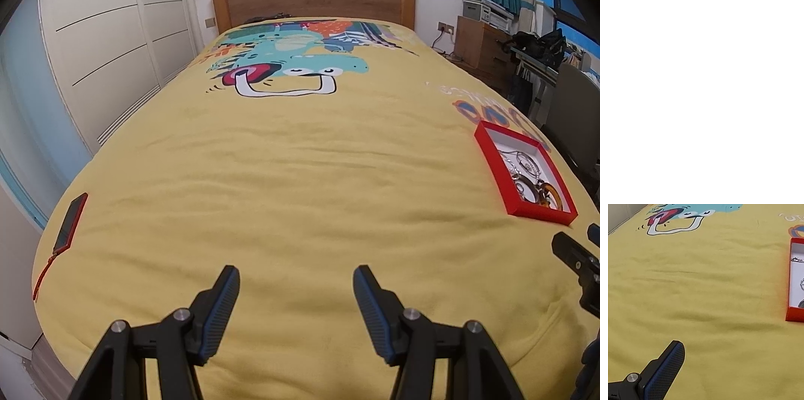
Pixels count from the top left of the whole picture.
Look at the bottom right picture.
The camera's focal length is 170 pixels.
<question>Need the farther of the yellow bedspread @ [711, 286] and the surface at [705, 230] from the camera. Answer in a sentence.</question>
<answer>In terms of distance to the camera, between the yellow bedspread @ [711, 286] and the surface at [705, 230] the larger belongs to the surface at [705, 230].</answer>
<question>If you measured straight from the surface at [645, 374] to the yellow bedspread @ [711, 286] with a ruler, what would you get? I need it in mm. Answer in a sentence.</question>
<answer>The segment joining the surface at [645, 374] and the yellow bedspread @ [711, 286] has a length of 248 mm.</answer>
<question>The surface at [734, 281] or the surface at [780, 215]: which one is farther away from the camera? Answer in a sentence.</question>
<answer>Of the surface at [734, 281] and the surface at [780, 215], the more distant from the viewpoint is the surface at [780, 215].</answer>
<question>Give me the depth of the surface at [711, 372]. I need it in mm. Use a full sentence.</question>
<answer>The distance between the camera and the surface at [711, 372] comes out to 206 mm.</answer>
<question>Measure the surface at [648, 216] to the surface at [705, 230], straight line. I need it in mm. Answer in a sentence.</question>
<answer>A string stretched from the surface at [648, 216] to the surface at [705, 230] would measure 522 mm.</answer>
